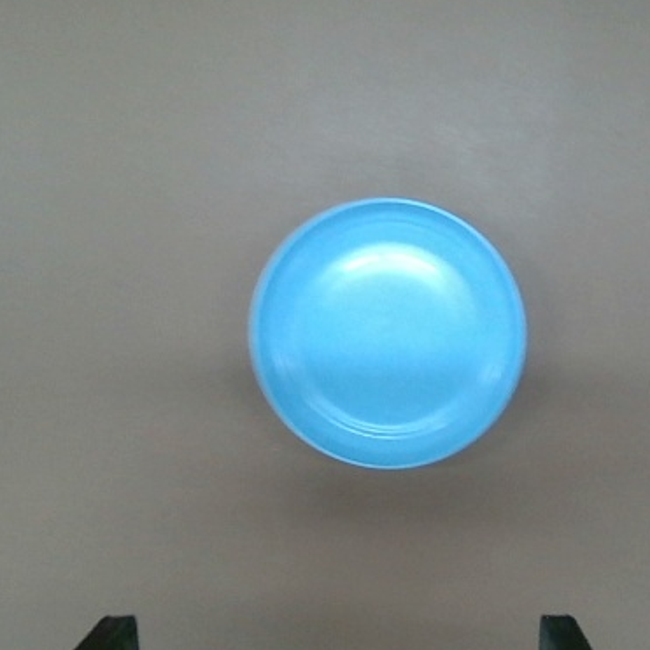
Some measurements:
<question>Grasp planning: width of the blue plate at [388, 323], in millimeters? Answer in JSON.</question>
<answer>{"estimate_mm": 200}</answer>
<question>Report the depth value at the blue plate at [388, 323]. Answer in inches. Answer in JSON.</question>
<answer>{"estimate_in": 20.1}</answer>
